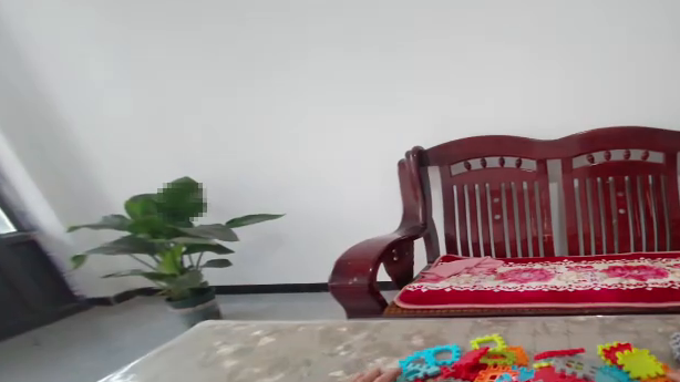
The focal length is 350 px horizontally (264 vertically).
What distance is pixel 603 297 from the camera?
2.300 ft

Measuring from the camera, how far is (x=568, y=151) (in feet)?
3.931

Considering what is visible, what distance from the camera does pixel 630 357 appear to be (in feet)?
1.112

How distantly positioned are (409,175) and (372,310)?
27.04 inches

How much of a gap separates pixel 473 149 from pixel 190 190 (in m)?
1.220

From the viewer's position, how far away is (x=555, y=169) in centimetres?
121.5

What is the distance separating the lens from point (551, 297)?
0.779m

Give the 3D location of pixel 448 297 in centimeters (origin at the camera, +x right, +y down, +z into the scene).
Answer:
(27.2, 39.9, 95.5)

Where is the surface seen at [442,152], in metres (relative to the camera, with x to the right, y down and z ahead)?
(0.392, -0.227, 1.476)

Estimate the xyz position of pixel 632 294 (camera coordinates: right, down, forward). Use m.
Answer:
(0.703, 0.349, 0.668)

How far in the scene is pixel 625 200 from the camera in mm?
1057

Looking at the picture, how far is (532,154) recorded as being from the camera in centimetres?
126.8

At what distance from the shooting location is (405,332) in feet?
2.037

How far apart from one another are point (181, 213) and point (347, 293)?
3.996 feet

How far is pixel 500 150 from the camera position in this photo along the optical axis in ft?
4.336

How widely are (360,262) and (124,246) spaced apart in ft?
4.216

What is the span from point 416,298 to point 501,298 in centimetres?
25.1
